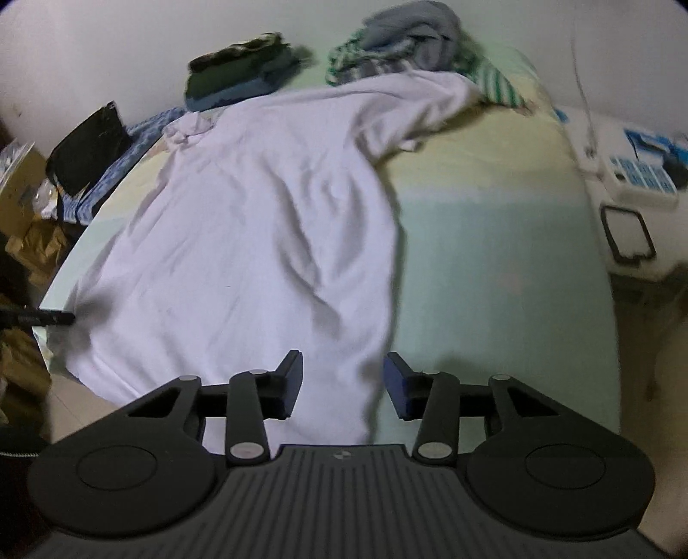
How far off is the point at (575, 78) from whoever took this picture, in mm? Roughly is fine. Write numbers in words. -> Four hundred seventy-seven millimetres
Tell me how far into the scene the point at (338, 353) sits, measured from the camera. Answer in mm. Roughly is fine. Write numbers in words. -> Two hundred sixteen millimetres
Which lies at a shorter distance from the camera: the point at (236, 24) or the point at (221, 68)? -> The point at (221, 68)
